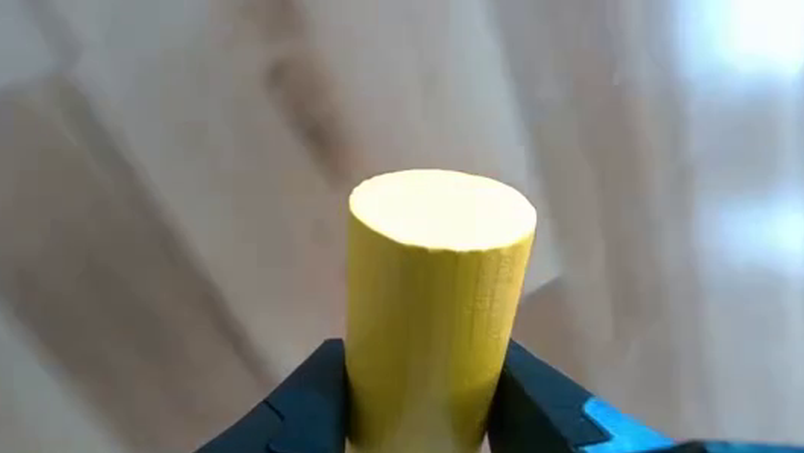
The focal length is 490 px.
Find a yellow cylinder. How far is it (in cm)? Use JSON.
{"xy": [439, 222], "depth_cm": 7.2}
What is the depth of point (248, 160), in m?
0.114
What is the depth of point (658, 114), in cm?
14.4
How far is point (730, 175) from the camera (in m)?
0.159
